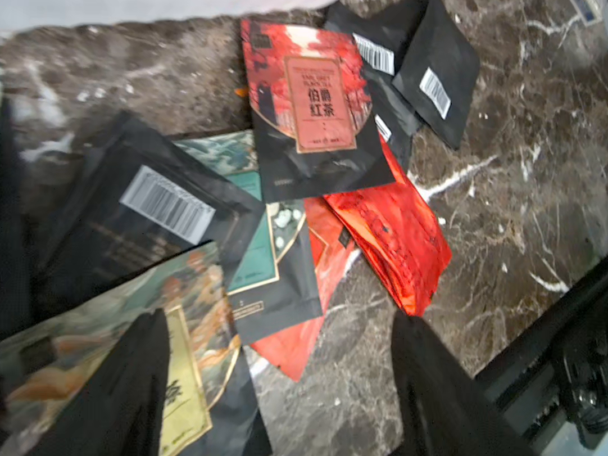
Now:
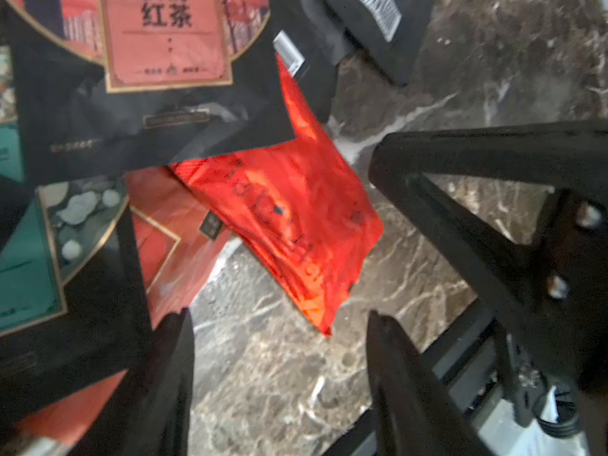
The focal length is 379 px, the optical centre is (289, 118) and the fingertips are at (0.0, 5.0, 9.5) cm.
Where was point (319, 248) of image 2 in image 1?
[411, 258]
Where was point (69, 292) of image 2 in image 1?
[279, 267]
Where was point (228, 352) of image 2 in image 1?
[355, 328]
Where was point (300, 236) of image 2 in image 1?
[399, 248]
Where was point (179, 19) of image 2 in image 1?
[328, 111]
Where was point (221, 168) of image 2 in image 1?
[351, 200]
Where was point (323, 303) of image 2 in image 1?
[415, 302]
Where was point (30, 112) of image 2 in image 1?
[263, 164]
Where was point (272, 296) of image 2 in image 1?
[379, 293]
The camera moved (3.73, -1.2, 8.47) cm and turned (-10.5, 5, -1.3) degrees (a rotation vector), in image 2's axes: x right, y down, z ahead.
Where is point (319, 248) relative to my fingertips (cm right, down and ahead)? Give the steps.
Same point in image 1: (411, 258)
Lens distortion: small
With the camera's turn undone = (411, 258) rotated by (10.5, -5, 1.3) degrees = (368, 183)
Disparity in y = 183 − 248 = -65 px
Pixels from centre = 183 − 118 = 65 px
Depth = (focal length × move down − pixels from centre × move ahead) ÷ disparity = (379 × (-1.2) − 65 × 8.47) ÷ (-65) = (-454.8 − 550.55) ÷ (-65) = -1005.35 ÷ (-65) = 15.5 cm
Right of the camera ≈ 1.2 cm
Down from the camera ≈ 5.0 cm
Offset = (right, down, depth) − fingertips = (1.2, 5.0, 15.5) − (0.0, 5.0, 9.5) = (1.2, 0.0, 6.0) cm
If I closed now, would that point be between the fingertips? no
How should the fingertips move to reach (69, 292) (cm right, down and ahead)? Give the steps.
Same point in image 1: (279, 267)
Lens distortion: small
With the camera's turn undone = (279, 267) rotated by (10.5, -5, 1.3) degrees = (245, 191)
Disparity in x = 245 − 69 = 176 px
Pixels from centre = 245 − 289 = -44 px
Depth = (focal length × move right − pixels from centre × move ahead) ÷ disparity = (379 × 3.73 − (-44) × 8.47) ÷ 176 = (1413.67 − (-372.68)) ÷ 176 = 1786.35 ÷ 176 = 10.1 cm
Right of the camera ≈ -5.9 cm
Down from the camera ≈ 4.4 cm
Offset = (right, down, depth) − fingertips = (-5.9, 4.4, 10.1) − (0.0, 5.0, 9.5) = (-5.9, -0.6, 0.6) cm
If I closed now, would that point be between the fingertips? no
